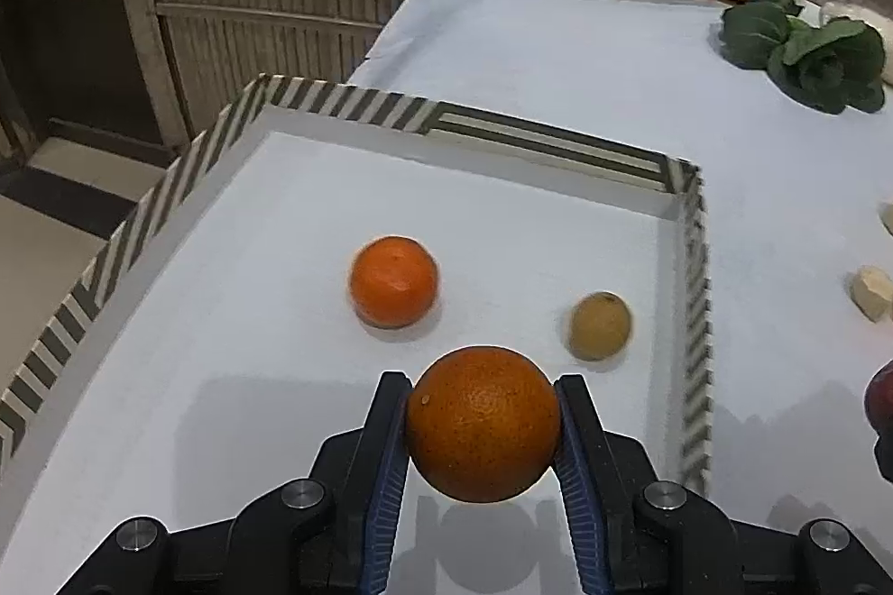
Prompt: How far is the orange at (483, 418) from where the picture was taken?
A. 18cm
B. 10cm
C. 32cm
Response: B. 10cm

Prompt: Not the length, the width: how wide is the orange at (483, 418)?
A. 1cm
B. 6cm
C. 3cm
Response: C. 3cm

